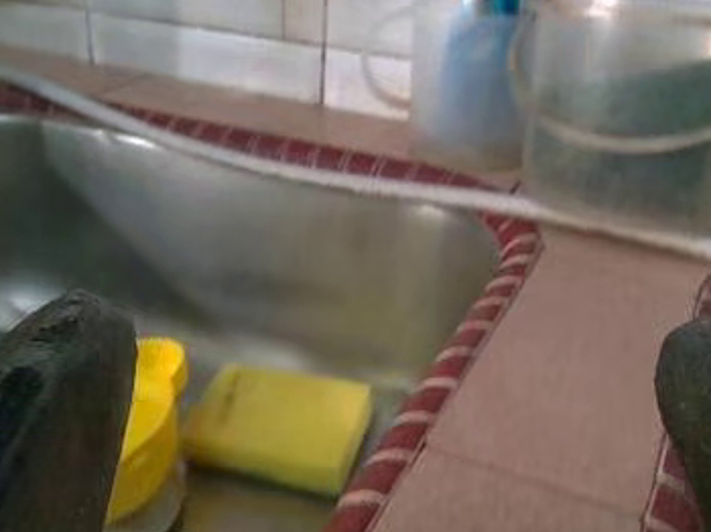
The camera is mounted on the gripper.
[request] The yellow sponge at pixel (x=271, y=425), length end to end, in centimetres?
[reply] About 9.5 cm, I think.
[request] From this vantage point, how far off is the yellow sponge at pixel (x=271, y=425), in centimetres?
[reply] Maybe 44.7 cm.
